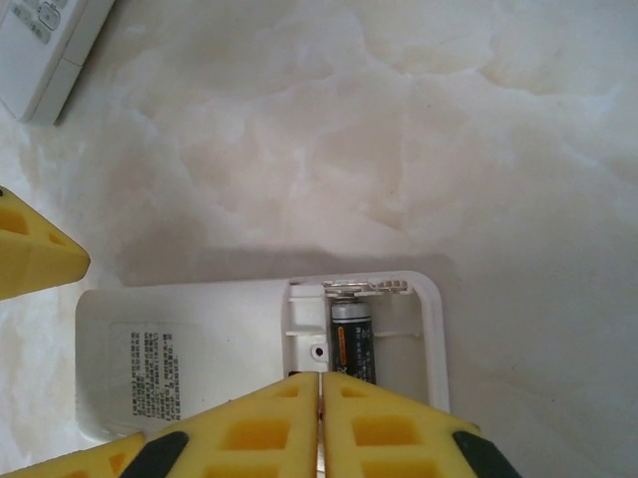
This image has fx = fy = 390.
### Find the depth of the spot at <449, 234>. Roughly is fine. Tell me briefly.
Its depth is about 99 mm.

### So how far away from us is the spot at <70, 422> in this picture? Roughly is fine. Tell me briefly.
162 mm or so.

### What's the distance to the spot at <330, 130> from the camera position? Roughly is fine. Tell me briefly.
Somewhere near 117 mm.

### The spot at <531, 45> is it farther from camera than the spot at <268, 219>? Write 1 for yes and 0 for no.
0

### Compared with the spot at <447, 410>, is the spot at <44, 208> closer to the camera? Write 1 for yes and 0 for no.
0

